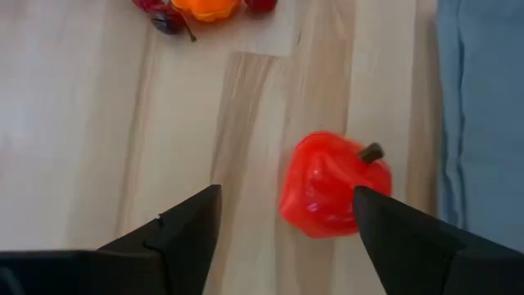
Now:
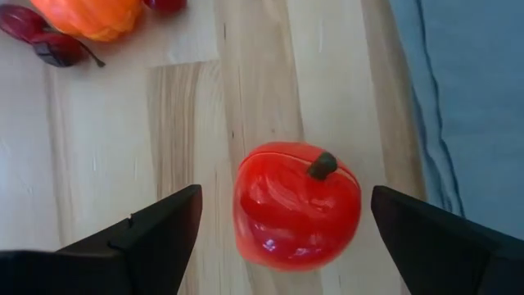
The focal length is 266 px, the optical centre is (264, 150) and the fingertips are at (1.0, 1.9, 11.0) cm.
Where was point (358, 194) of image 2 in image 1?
[391, 183]
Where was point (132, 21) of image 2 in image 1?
[229, 11]
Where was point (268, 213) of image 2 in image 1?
[318, 183]
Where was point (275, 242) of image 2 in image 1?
[317, 207]
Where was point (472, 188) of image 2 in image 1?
[476, 208]
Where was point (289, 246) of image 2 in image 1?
[328, 211]
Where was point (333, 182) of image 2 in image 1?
[376, 167]
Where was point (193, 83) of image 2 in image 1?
[265, 72]
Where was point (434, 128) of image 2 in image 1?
[454, 153]
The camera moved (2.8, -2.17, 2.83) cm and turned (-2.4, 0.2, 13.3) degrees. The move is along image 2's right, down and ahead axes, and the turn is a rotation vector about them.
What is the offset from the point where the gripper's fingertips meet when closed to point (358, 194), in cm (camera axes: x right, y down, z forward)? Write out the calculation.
Same point in image 1: (391, 183)
Lens distortion: small
With the camera's turn undone = (391, 183) rotated by (2.4, -0.2, -13.3) degrees = (393, 142)
Disparity in y = 142 - 194 = -52 px
Pixels from centre = 142 - 150 = -8 px
Depth = (focal length × move down - pixels from centre × move ahead) / disparity = (266 × (-2.17) - (-8) × 2.83) / (-52) = (-577.22 - (-22.64)) / (-52) = -554.58 / (-52) = 10.7 cm
Right of the camera = (x - centre x) × depth / focal length = (358 - 264) × 10.7 / 266 = 3.8 cm
Down from the camera = (y - centre y) × depth / focal length = (194 - 150) × 10.7 / 266 = 1.8 cm
Offset = (right, down, depth) - fingertips = (3.8, 1.8, 10.7) - (1.0, 1.9, 11.0) = (2.8, -0.1, -0.3) cm
Would closing now pinch that exact spot? maybe
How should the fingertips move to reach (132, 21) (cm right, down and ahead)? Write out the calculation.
Same point in image 1: (229, 11)
Lens distortion: small
With the camera's turn undone = (229, 11) rotated by (2.4, -0.2, -13.3) degrees = (194, 9)
Disparity in x = 194 - 132 = 62 px
Pixels from centre = 194 - 264 = -70 px
Depth = (focal length × move right - pixels from centre × move ahead) / disparity = (266 × 2.8 - (-70) × 2.83) / 62 = (744.8 - (-198.1)) / 62 = 942.9 / 62 = 15.2 cm
Right of the camera = (x - centre x) × depth / focal length = (132 - 264) × 15.2 / 266 = -7.5 cm
Down from the camera = (y - centre y) × depth / focal length = (21 - 150) × 15.2 / 266 = -7.4 cm
Offset = (right, down, depth) - fingertips = (-7.5, -7.4, 15.2) - (1.0, 1.9, 11.0) = (-8.5, -9.3, 4.2) cm
Would closing now pinch that exact spot? no
